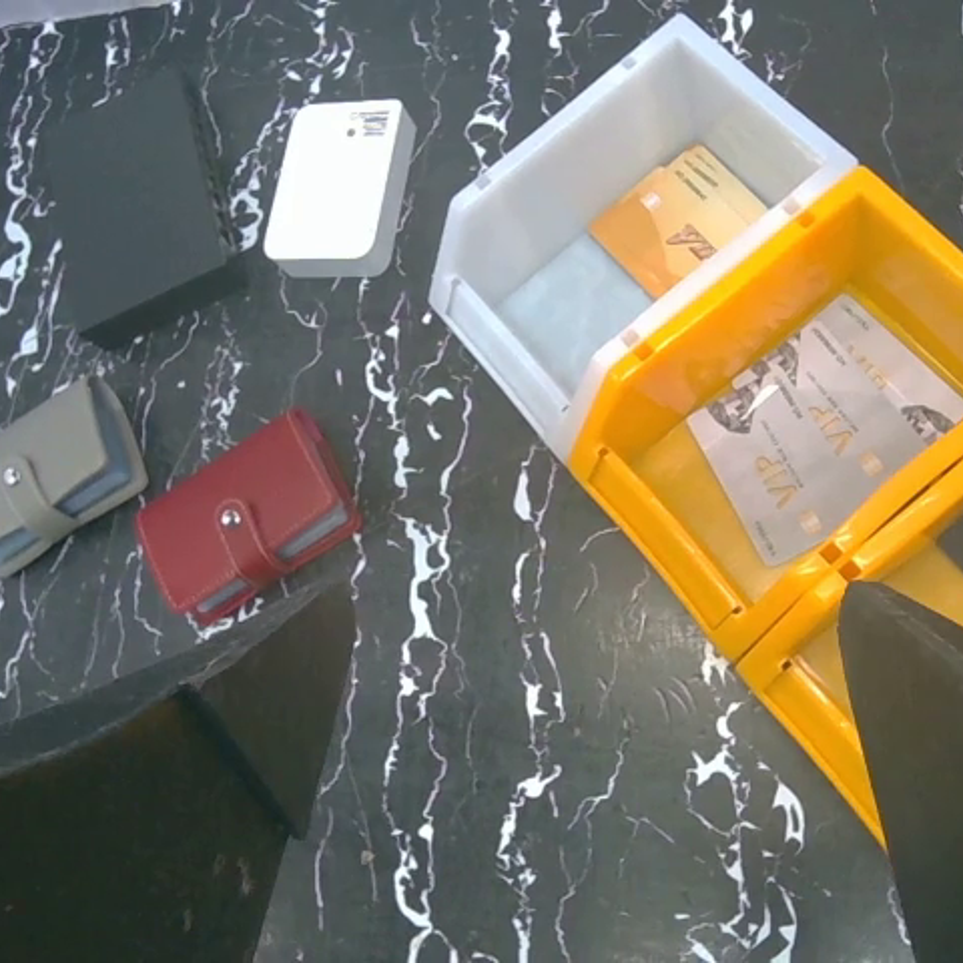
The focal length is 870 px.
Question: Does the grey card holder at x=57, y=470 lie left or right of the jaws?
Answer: left

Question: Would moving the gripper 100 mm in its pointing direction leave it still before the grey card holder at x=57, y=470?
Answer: yep

